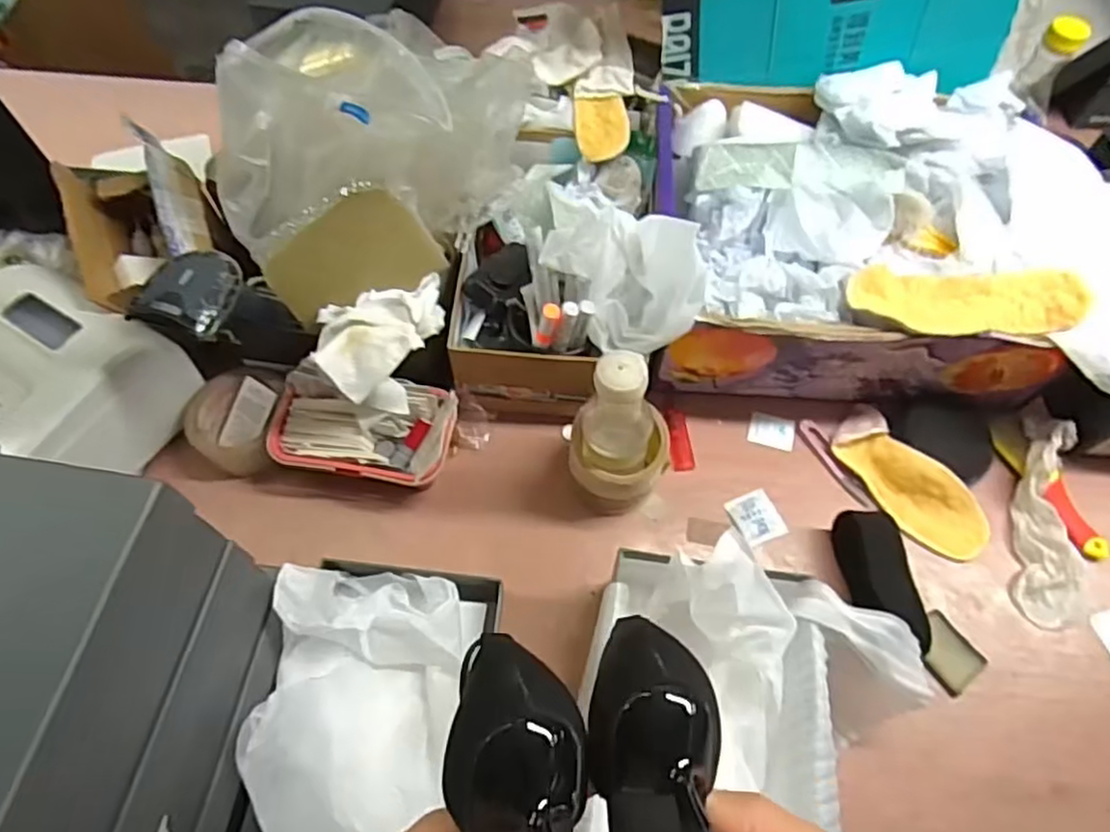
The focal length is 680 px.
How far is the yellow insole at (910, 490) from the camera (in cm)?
66.0
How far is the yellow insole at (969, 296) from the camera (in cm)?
59.7
